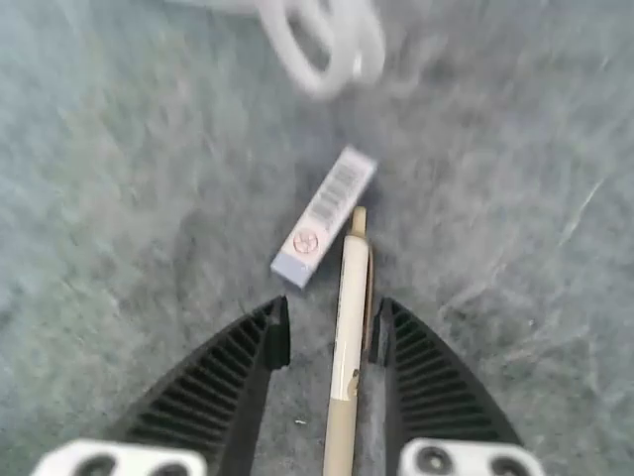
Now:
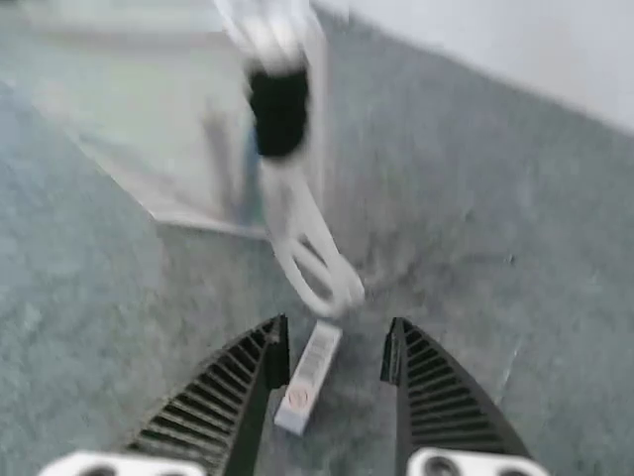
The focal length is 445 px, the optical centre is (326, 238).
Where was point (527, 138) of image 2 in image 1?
out of view
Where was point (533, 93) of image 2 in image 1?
out of view
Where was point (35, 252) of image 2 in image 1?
out of view
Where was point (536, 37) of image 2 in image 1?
out of view
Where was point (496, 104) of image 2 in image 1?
out of view
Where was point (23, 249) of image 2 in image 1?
out of view
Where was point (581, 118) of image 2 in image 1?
out of view
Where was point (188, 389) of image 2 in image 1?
on the gripper
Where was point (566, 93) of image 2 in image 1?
out of view
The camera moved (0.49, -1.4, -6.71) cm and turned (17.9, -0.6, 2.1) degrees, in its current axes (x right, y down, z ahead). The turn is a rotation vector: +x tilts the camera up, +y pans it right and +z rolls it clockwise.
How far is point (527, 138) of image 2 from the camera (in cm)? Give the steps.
Same point in image 1: out of view, so can't triangulate
Estimated depth ≈ 33.2 cm
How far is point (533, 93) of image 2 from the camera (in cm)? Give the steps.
Same point in image 1: out of view, so can't triangulate
Estimated depth ≈ 36.1 cm
